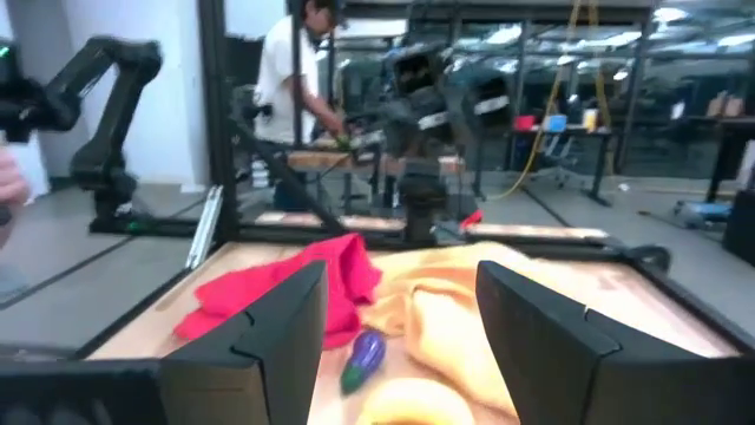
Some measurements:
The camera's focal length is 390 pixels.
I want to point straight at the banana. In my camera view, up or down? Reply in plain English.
Head down to aim at the banana.
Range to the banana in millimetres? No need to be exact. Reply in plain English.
331 mm.
